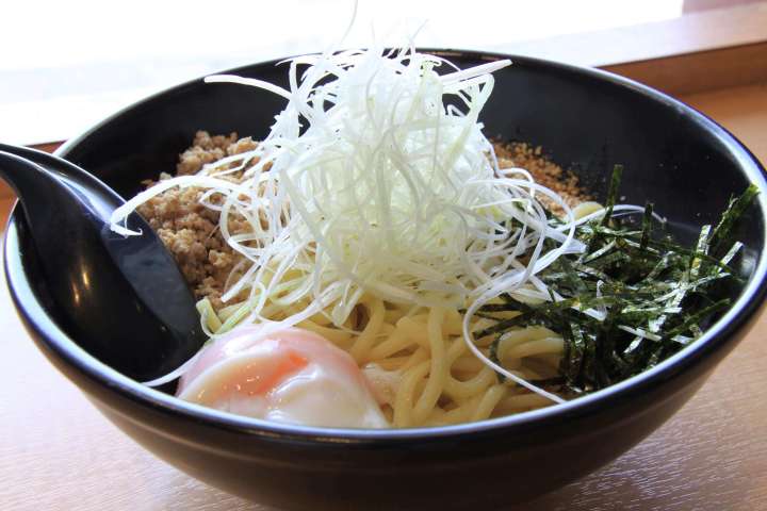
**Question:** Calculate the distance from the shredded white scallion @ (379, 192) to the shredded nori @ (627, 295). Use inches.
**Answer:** 2.8

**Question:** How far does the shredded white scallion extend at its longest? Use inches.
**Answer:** 5.1

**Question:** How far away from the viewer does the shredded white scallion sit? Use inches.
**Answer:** 11.7

